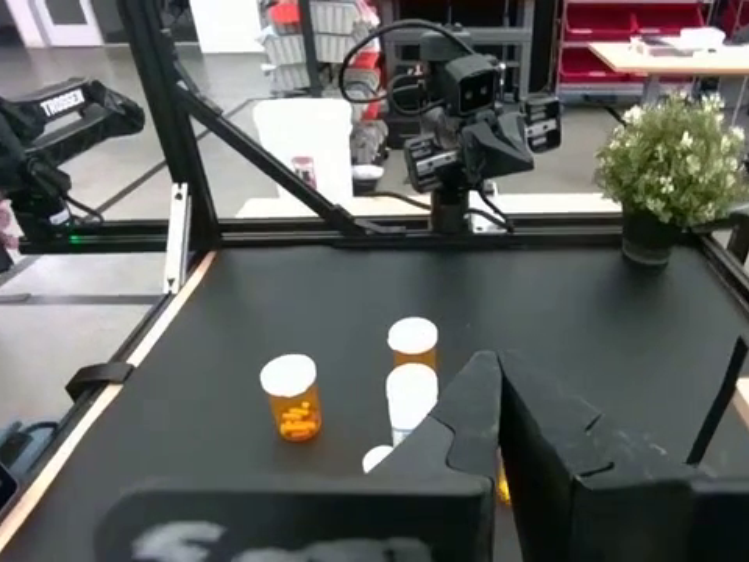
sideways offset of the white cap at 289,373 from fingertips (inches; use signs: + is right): -5.7
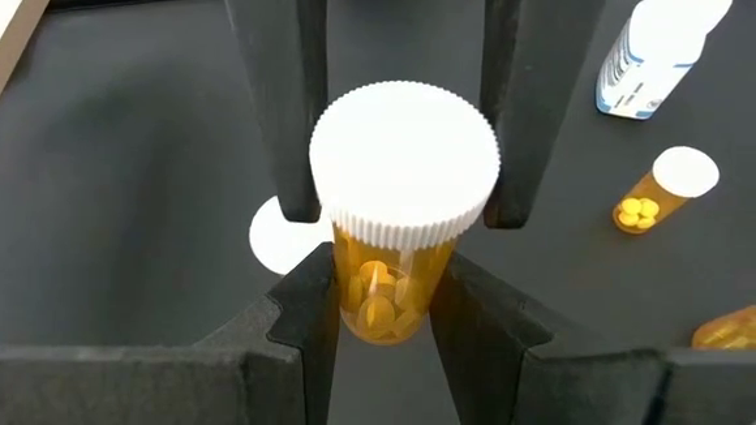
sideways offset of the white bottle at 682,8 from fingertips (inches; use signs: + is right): 7.1
